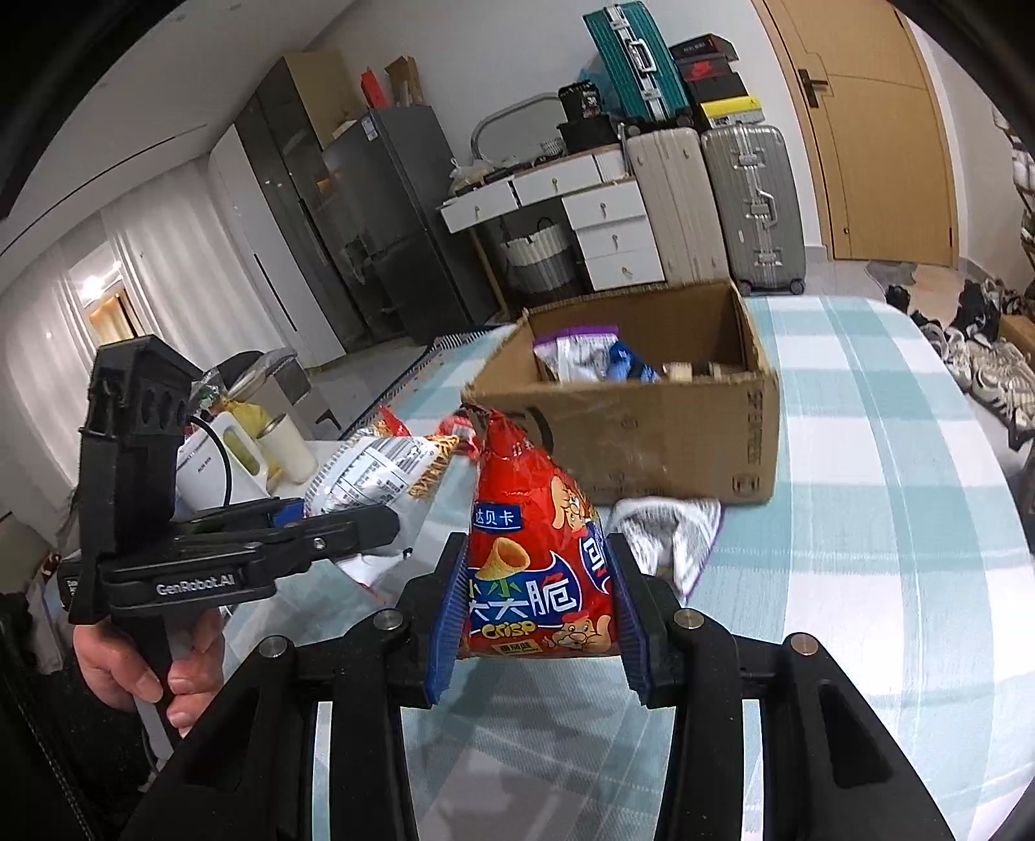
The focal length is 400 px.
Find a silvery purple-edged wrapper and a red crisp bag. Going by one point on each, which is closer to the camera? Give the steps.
Silvery purple-edged wrapper: at (573, 354), depth ≈ 35.4 cm
Red crisp bag: at (537, 561), depth ≈ 10.1 cm
Comparison: 10.1 < 35.4
Closer: red crisp bag
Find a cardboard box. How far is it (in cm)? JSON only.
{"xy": [702, 436], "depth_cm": 22.4}
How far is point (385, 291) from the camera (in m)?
2.421
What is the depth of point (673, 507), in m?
0.211
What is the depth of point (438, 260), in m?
2.069
